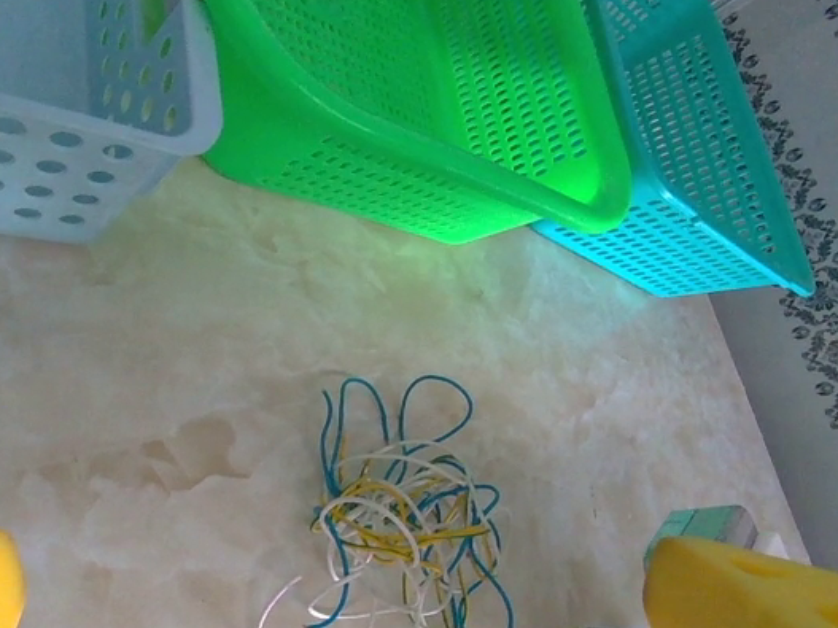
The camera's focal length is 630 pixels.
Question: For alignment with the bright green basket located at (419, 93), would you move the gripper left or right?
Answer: Right, that's it.

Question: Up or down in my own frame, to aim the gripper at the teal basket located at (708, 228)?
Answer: Go down.

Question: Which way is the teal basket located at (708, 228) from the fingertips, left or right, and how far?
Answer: Maybe 23.1 cm right.

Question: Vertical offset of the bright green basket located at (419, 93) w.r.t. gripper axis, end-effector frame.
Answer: Estimate: 3.6 cm up.

